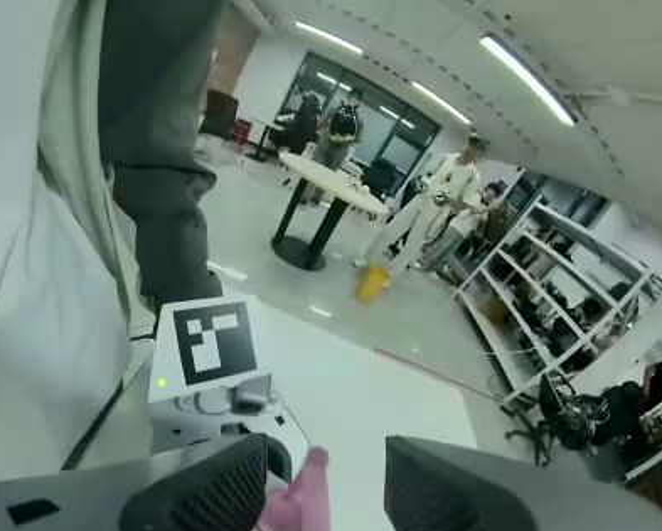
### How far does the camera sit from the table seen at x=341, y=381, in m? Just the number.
0.391

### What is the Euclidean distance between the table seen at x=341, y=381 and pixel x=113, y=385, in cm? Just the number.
32.2

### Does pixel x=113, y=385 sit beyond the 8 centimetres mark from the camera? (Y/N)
Y

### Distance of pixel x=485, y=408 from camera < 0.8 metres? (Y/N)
N

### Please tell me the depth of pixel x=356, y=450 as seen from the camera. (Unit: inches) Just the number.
11.7

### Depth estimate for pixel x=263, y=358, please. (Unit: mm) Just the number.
161

